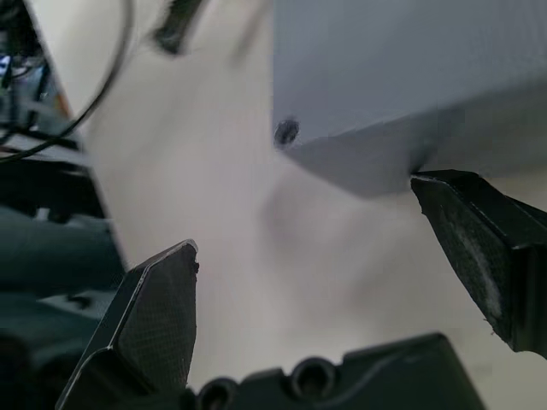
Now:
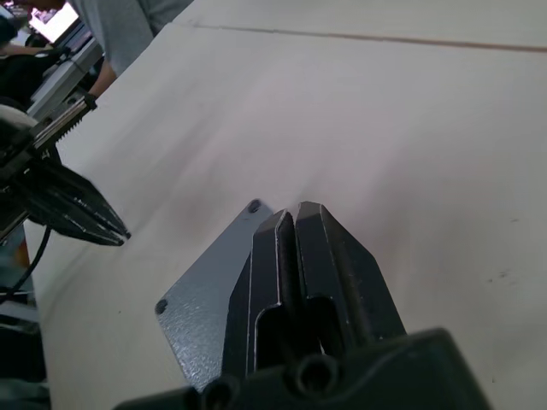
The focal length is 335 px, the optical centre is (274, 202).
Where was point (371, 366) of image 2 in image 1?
on the gripper
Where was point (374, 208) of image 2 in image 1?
out of view
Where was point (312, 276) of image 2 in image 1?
on the gripper
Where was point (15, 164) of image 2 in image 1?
out of view
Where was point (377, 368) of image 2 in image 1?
on the gripper
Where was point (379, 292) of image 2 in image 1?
on the gripper
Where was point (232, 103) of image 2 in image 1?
out of view
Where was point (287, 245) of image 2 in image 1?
on the gripper
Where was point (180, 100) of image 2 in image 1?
out of view
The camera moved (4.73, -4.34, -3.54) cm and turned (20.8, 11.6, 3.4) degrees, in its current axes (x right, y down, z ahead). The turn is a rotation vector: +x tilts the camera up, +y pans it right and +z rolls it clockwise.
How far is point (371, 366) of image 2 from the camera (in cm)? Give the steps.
Same point in image 1: it moves with the camera, so can't triangulate
Depth by eye: about 5.0 cm
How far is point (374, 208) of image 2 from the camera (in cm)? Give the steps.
Same point in image 1: out of view, so can't triangulate
Depth by eye: about 17.7 cm
